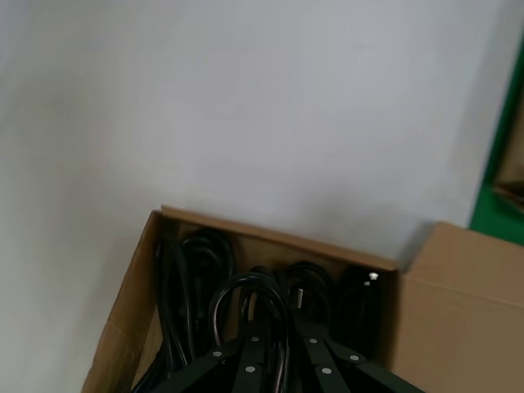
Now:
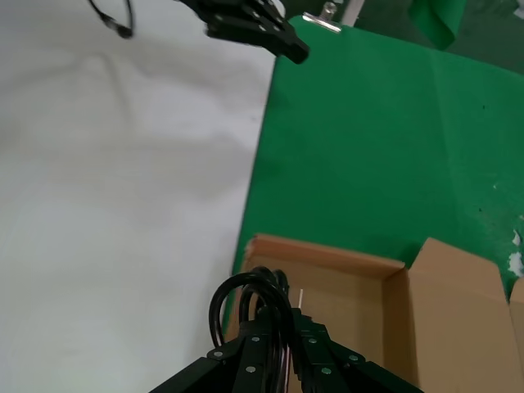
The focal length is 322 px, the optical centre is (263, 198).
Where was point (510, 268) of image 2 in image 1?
out of view
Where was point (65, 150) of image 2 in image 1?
out of view
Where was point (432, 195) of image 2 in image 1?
out of view
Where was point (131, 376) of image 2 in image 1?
[417, 78]
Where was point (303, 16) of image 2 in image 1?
out of view
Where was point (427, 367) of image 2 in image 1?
out of view
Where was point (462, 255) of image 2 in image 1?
out of view
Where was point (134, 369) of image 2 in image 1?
[420, 73]
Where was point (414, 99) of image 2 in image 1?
out of view
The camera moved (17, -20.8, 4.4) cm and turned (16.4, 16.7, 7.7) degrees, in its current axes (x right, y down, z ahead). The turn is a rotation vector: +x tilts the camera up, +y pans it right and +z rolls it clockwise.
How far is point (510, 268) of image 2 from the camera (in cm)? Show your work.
Match in image 1: out of view, so can't triangulate
Depth ~ 44.0 cm
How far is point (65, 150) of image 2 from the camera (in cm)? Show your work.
Match in image 1: out of view, so can't triangulate
Depth ~ 40.1 cm
